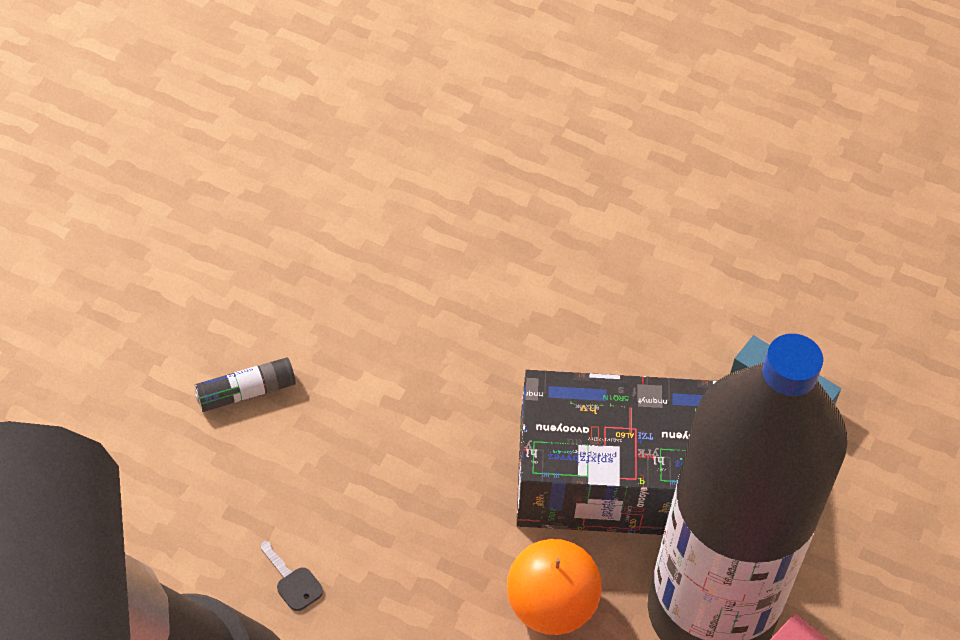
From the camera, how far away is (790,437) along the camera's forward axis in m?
0.976

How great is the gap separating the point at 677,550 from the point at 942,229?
1.447ft

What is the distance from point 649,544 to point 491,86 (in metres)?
0.433

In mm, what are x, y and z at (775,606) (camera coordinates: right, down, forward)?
(187, 181, 1129)

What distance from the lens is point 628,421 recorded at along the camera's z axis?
1.216 metres

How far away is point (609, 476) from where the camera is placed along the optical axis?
119.1cm

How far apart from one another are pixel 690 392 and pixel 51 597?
65.1 centimetres

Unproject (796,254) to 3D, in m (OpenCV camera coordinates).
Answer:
(0.245, -0.051, 1.383)

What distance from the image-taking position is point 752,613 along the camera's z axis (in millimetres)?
1119

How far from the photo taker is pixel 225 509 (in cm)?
124.0

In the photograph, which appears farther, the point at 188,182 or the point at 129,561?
the point at 188,182

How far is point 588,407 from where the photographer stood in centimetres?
122.1

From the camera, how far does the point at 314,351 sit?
51.84 inches

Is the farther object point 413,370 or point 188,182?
point 188,182

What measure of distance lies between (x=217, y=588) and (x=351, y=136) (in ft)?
1.336

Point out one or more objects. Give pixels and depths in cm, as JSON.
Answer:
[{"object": "box", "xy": [602, 449], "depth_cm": 120.3}, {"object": "battery", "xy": [244, 384], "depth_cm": 127.5}]

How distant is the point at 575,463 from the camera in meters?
1.196
